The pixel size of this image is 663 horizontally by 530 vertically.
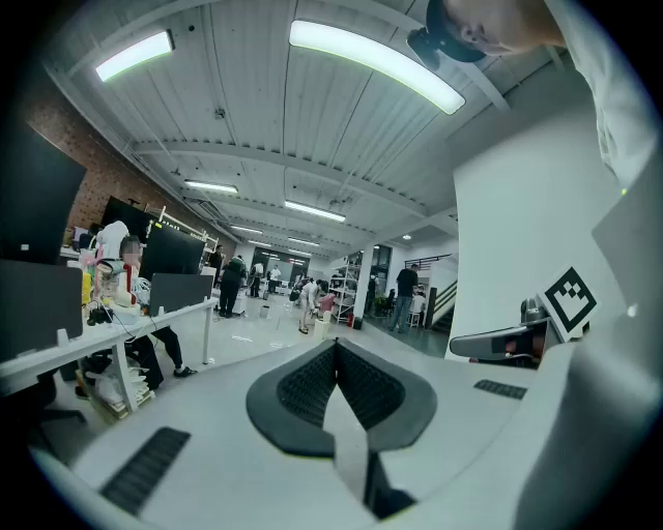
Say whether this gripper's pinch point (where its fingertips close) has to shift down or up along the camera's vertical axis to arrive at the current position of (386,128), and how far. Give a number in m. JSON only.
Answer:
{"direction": "up", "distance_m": 1.550}

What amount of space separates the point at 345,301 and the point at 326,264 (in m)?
1.645

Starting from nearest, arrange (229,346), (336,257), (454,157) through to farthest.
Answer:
(454,157), (229,346), (336,257)

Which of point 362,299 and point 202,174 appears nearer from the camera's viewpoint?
point 202,174

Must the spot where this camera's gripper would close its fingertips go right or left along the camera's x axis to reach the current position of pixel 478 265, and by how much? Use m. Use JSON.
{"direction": "right", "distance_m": 1.031}

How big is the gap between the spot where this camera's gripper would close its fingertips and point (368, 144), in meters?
2.241

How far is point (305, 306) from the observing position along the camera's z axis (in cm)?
342.9

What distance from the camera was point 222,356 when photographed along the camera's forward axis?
5.067 ft

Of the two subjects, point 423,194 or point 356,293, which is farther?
point 356,293

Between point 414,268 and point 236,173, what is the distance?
4.632 meters

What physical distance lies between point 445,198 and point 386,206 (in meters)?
1.155

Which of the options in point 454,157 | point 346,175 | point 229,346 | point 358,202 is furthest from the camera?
point 358,202

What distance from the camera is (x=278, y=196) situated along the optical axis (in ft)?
11.207

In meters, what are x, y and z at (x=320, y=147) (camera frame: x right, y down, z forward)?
(-0.179, -1.579, 1.868)

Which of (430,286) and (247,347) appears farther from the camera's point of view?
(430,286)

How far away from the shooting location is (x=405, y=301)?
356.4 centimetres

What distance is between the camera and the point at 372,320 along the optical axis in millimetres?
4614

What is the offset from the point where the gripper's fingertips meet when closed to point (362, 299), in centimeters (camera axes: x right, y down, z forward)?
(86.9, 109.6, 465.7)

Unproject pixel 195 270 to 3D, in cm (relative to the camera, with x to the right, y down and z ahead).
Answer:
(-118.9, 6.9, 109.7)

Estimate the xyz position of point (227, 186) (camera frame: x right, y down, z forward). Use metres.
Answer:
(-1.990, -1.425, 2.454)

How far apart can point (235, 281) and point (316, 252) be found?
3.218m

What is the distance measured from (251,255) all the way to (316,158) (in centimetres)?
440.9

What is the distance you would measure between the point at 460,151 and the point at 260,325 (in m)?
4.214

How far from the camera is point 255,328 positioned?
9.265 ft

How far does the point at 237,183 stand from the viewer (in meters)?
2.994

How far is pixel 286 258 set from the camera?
18.515ft

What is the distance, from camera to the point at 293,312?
198.18 inches
